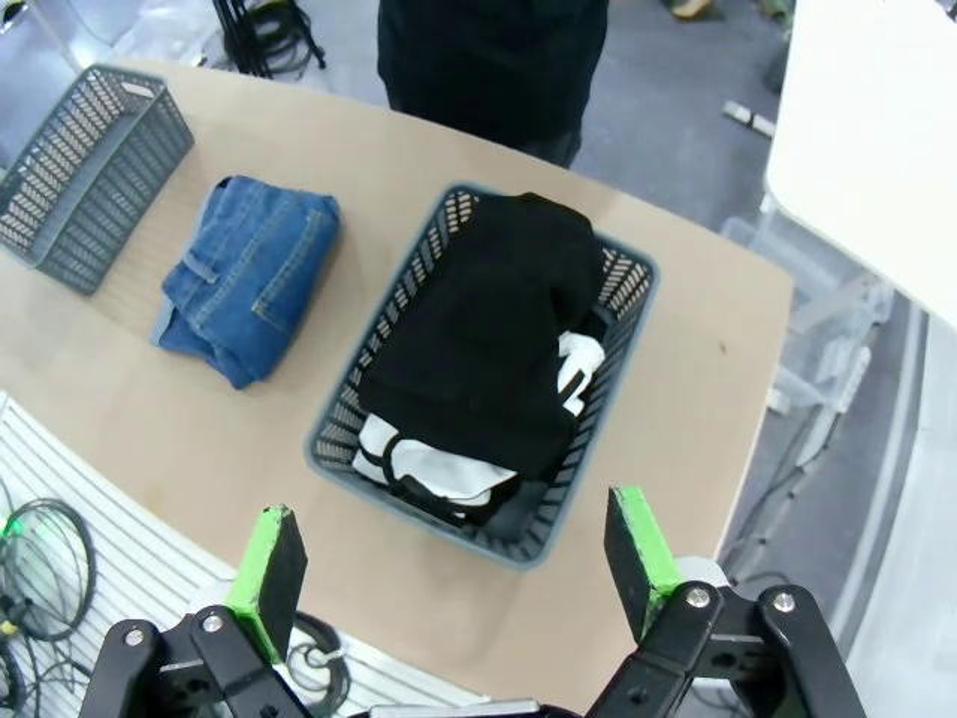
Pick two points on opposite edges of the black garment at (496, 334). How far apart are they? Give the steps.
True span ≈ 21.8 cm
Edges: (449, 451), (551, 202)
Apparent span = √((551 - 449)² + (451 - 202)²) = 269 px
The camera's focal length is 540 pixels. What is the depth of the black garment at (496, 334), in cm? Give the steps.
Distance from the camera = focal length · true span / apparent span = 540 · 21.8 / 269 = 43.8 cm
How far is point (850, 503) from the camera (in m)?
1.389
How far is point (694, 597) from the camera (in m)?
0.091
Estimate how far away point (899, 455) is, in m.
1.381
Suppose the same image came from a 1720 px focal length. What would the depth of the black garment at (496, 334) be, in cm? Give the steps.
Distance from the camera = focal length · true span / apparent span = 1720 · 21.8 / 269 = 139.4 cm
